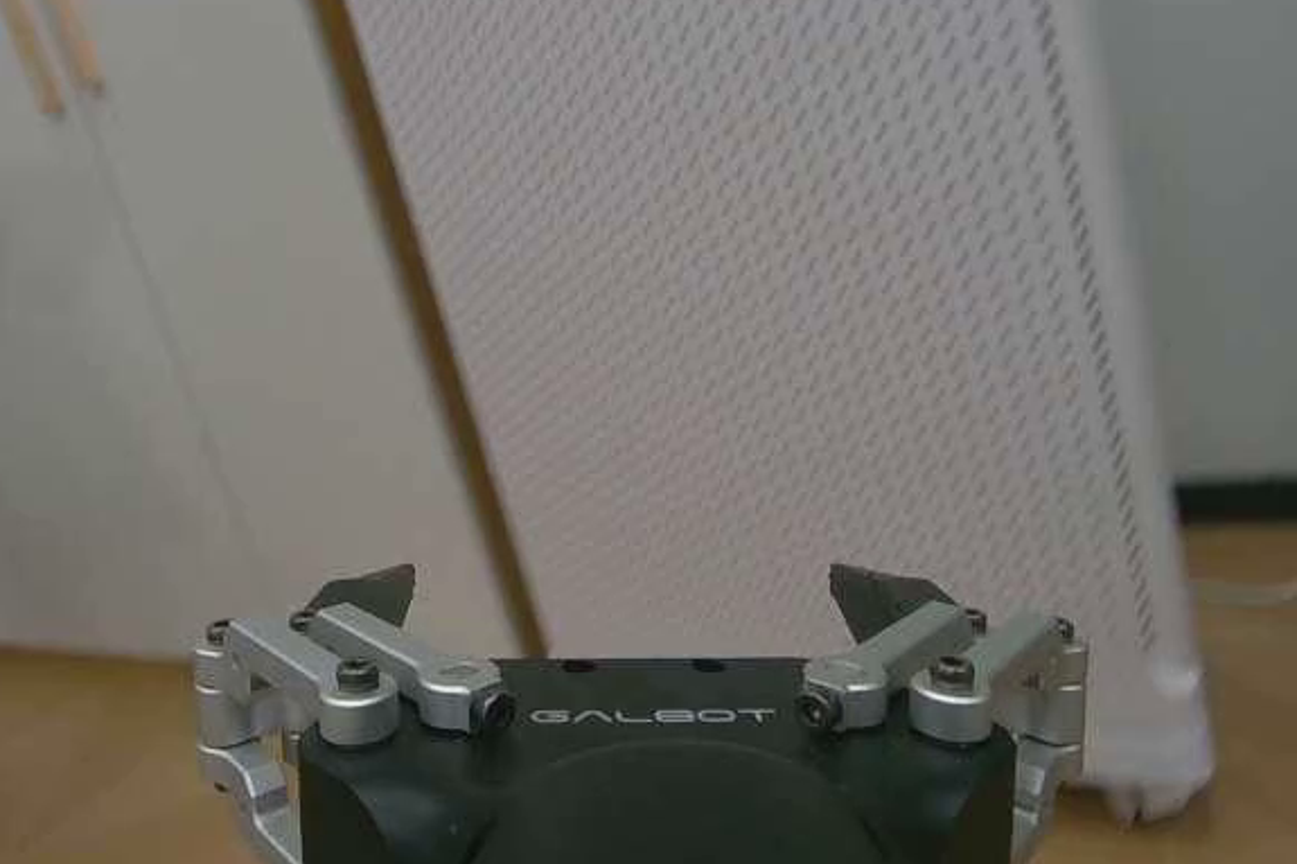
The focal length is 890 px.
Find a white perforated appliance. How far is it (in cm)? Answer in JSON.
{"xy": [743, 111], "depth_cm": 60.0}
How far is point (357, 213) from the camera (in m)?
0.806
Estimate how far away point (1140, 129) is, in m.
0.883
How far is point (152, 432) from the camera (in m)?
1.054
